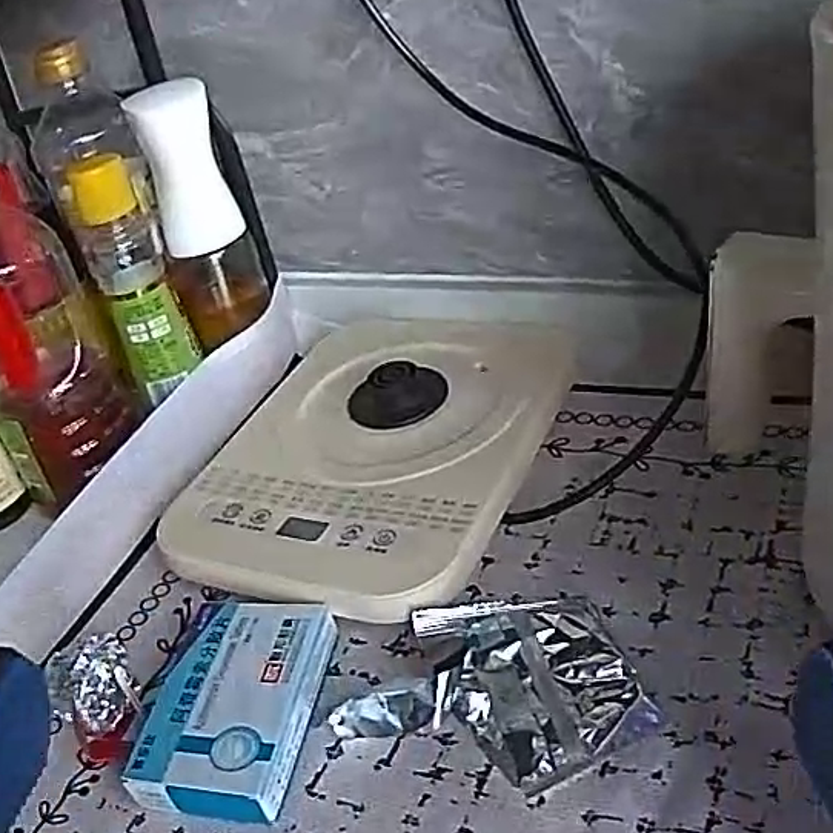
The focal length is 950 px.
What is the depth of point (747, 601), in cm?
38.4
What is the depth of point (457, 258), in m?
0.58
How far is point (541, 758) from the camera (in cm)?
32.8
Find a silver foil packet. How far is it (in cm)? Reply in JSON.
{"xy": [532, 680], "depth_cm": 35.0}
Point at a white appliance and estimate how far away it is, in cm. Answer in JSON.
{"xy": [360, 492], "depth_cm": 46.7}
